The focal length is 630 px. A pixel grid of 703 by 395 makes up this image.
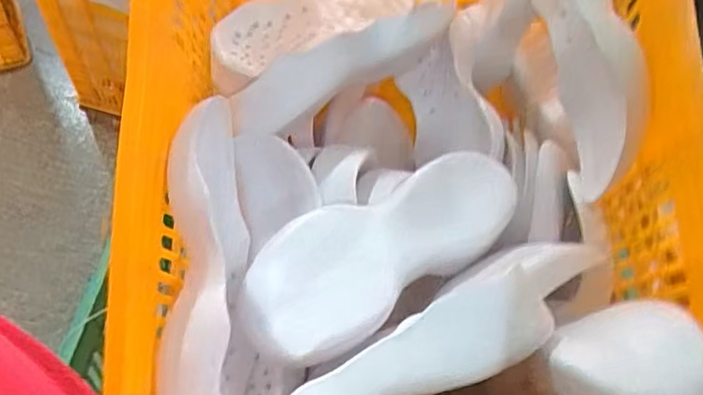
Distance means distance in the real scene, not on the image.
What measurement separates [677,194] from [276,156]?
38.8cm

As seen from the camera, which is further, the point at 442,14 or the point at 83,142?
the point at 83,142

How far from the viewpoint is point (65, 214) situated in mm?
1493

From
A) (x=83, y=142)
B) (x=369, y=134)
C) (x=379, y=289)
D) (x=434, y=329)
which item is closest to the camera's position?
(x=434, y=329)

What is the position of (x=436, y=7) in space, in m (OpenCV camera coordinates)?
(0.099, -0.219, 0.725)

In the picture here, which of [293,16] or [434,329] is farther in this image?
[293,16]

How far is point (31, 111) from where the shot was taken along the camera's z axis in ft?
5.734

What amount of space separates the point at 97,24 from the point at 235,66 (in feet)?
3.153

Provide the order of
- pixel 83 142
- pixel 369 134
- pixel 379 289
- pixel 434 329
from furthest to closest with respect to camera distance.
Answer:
pixel 83 142
pixel 369 134
pixel 379 289
pixel 434 329

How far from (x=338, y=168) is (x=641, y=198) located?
316mm

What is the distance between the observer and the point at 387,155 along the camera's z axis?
2.863 ft

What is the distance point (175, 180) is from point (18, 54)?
5.282 feet

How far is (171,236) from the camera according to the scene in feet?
1.865

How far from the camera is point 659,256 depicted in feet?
1.947

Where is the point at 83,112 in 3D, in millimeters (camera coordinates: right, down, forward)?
(-753, -239, 1767)

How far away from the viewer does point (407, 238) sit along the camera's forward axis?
59.8cm

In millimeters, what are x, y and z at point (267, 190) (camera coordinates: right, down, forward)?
(-89, -7, 664)

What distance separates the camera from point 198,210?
556mm

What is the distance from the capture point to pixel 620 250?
0.663m

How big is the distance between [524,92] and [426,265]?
37.9 centimetres

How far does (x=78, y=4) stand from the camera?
147.2cm

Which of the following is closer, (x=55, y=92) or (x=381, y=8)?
(x=381, y=8)

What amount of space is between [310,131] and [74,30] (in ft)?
3.564
